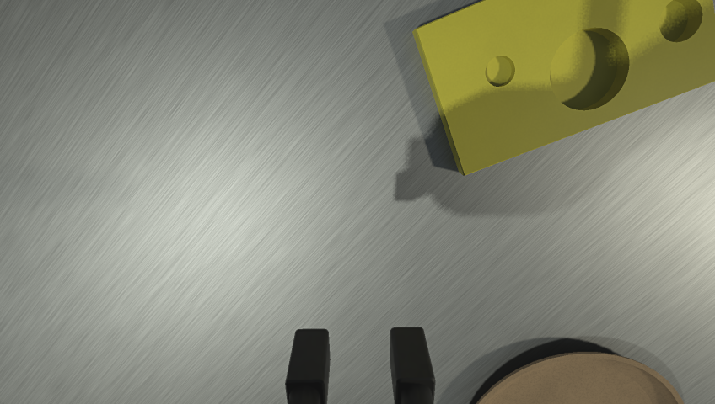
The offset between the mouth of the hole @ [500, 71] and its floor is 0.4 cm.
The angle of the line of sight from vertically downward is 15 degrees.
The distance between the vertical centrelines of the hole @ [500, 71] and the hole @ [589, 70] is 4.0 cm.
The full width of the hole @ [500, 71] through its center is 1.3 cm.
